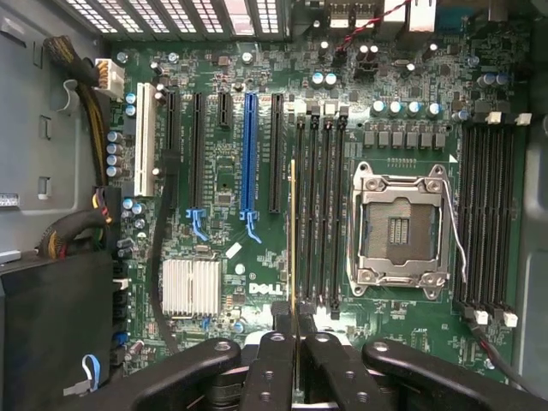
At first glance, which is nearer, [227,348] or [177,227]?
[227,348]

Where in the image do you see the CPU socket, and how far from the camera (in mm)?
(402, 225), 255 mm

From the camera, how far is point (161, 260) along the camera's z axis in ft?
0.89

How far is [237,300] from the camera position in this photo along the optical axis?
267 mm

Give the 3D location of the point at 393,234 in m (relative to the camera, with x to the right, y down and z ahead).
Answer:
(0.091, 0.019, 0.256)

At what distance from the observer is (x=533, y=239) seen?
9.49 inches

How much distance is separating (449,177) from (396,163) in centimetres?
4.2

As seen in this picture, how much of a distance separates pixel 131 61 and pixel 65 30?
0.05 metres

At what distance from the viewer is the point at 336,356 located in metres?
0.10

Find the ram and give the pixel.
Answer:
(292,230)

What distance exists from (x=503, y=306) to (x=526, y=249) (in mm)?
45

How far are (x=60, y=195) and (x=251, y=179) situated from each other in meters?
0.13

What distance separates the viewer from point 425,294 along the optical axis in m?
0.26

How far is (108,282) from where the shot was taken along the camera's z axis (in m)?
0.24

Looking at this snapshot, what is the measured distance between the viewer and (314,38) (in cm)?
25.7

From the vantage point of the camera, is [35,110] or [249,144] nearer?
[35,110]

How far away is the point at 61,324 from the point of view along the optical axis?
195 mm

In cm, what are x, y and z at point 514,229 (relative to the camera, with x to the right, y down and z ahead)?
(18.1, 1.5, 25.1)

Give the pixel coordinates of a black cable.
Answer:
[158, 249]

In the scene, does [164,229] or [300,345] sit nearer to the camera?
[300,345]
